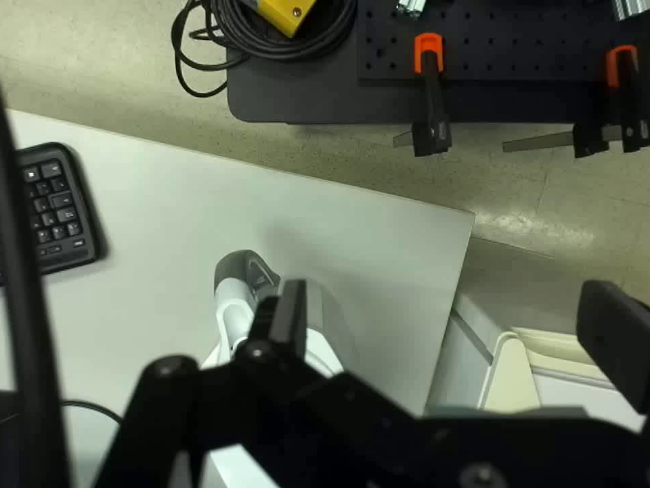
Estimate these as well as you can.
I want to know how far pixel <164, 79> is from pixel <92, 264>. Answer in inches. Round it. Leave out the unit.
36
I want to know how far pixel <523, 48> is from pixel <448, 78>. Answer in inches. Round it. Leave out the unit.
3
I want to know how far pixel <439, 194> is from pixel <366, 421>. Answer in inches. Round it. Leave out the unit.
57
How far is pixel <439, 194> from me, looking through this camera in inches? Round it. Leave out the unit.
59
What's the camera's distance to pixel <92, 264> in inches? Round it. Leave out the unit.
26
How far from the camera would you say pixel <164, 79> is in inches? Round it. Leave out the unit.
56
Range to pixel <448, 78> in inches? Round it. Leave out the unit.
21
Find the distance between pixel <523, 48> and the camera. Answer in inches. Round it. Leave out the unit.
21
